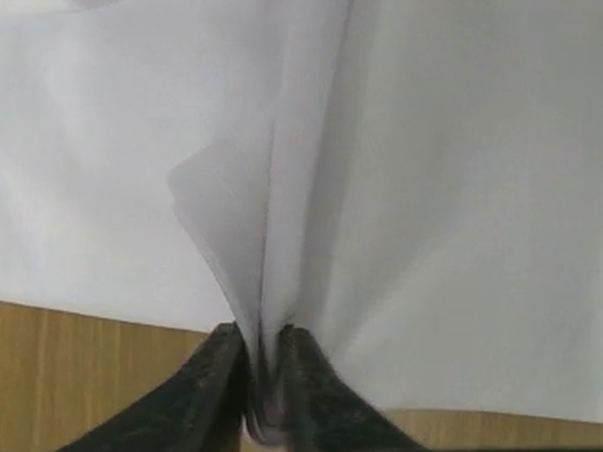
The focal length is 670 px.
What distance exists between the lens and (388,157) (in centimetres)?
18.3

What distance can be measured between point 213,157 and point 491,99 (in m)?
0.080

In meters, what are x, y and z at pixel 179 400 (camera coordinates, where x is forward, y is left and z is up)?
(0.096, 0.018, -0.025)

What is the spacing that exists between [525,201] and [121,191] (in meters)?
0.130

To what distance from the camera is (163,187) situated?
0.221 m

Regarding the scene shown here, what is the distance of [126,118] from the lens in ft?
0.713

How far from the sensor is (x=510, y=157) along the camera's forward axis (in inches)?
7.18

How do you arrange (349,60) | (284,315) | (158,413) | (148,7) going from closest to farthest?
1. (158,413)
2. (284,315)
3. (349,60)
4. (148,7)

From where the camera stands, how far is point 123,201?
22.6 centimetres

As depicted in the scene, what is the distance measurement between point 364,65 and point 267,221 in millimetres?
49

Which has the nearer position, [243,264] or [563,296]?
[243,264]

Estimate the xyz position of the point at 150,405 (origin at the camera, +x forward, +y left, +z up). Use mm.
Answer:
(94, 22, -26)

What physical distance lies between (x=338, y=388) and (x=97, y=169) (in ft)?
0.500

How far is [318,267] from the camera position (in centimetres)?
18.6

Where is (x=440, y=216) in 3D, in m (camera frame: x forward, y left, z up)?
(0.186, -0.039, 0.002)

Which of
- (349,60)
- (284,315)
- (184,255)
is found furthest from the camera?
(184,255)

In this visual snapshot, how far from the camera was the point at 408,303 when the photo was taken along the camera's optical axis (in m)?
0.191

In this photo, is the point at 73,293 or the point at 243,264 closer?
the point at 243,264

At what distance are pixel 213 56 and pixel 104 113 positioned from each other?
46 millimetres

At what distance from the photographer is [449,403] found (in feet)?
0.659

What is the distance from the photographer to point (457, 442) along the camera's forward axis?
211 mm

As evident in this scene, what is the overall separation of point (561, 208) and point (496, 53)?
4.5 centimetres

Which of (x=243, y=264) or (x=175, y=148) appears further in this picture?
(x=175, y=148)
